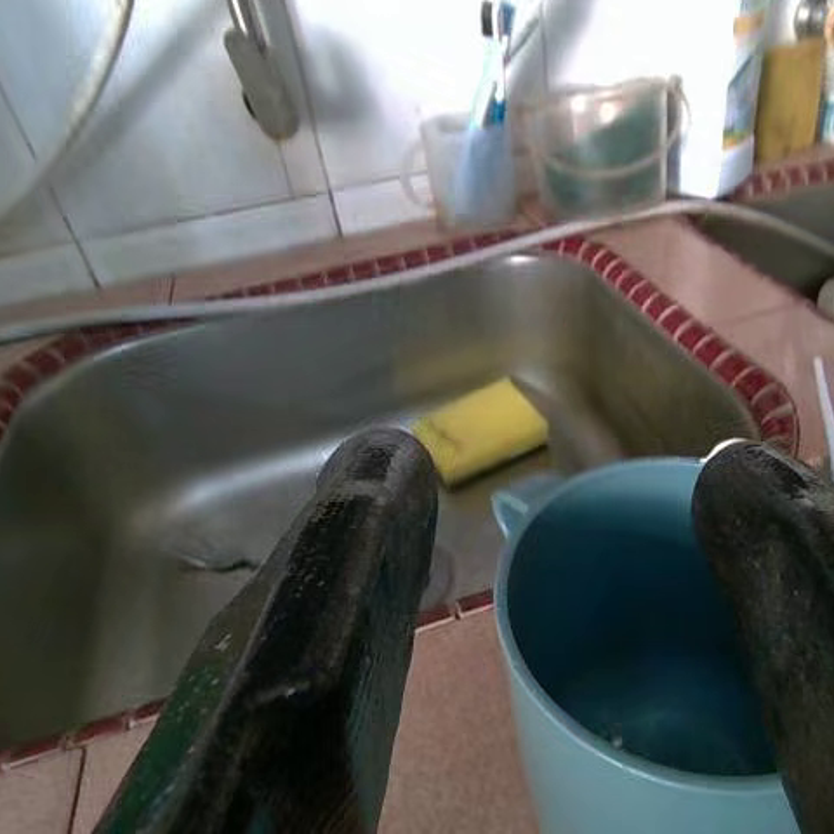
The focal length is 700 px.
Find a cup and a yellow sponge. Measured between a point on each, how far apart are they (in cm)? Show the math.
Cup: pixel (469, 160), depth ≈ 51.5 cm
Yellow sponge: pixel (489, 426), depth ≈ 56.0 cm
Gap across the image ≈ 19.7 cm
Depth gap = 56.0 − 51.5 = 4.5 cm
Distance = √(gap across the image² + depth gap²) = √(19.7² + 4.5²) = 20.2 cm
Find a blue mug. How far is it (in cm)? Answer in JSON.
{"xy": [633, 694], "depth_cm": 21.2}
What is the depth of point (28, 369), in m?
0.445
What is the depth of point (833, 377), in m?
0.353
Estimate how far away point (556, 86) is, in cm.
57.0
